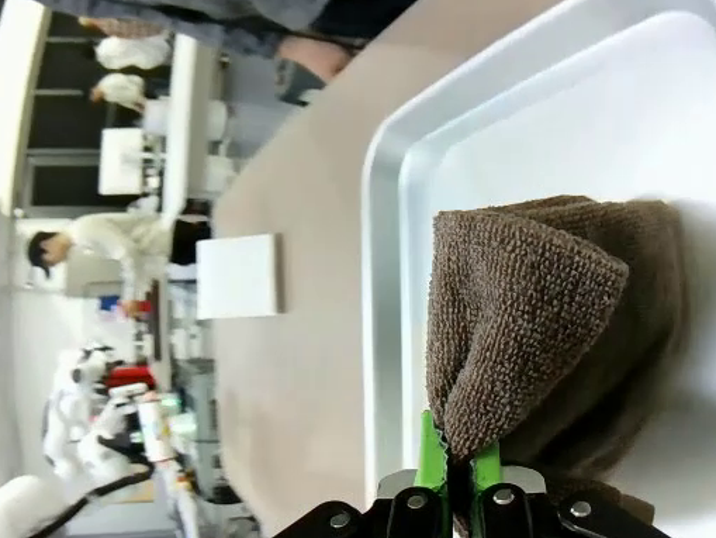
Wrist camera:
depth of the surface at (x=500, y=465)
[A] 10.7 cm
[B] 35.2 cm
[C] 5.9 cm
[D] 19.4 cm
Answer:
[A]
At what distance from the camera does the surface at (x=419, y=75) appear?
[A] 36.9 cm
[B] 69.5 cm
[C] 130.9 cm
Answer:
[A]
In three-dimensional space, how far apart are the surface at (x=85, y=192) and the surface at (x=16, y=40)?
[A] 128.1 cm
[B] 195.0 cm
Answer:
[B]
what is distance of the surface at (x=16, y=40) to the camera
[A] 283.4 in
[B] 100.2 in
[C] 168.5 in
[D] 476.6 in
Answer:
[C]
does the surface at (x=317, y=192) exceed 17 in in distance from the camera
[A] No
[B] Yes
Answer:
[B]
